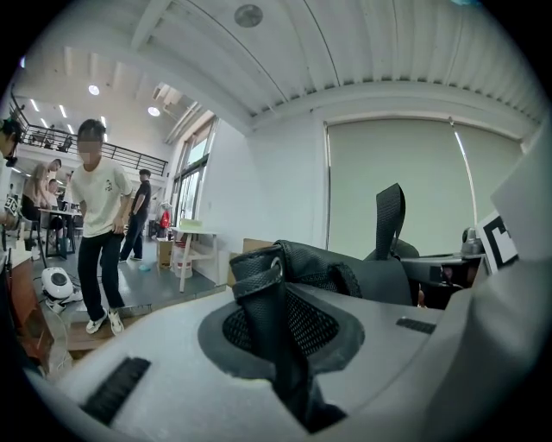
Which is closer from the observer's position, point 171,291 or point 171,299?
point 171,299

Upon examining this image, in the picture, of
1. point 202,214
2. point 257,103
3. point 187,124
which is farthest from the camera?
point 187,124

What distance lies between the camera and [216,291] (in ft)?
5.055

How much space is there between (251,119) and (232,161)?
752 mm

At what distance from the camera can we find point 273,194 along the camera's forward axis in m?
1.528

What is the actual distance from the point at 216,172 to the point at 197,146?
269.8cm

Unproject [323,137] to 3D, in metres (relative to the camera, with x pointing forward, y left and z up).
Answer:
(1.347, -0.560, 0.999)

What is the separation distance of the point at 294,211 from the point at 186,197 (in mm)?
3742

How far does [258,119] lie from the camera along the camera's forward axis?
1.671m

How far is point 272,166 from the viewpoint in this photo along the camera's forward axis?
157.5cm

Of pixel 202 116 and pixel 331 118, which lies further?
pixel 202 116

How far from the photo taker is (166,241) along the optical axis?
1855 millimetres

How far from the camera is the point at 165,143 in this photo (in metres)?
4.392

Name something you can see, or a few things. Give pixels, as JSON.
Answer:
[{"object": "black mesh-padded strap", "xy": [266, 297]}]

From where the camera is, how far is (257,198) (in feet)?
5.418

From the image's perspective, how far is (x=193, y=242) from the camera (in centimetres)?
209.6

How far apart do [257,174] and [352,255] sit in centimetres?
151.2

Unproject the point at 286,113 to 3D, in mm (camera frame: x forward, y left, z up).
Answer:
(1454, -134, 1452)
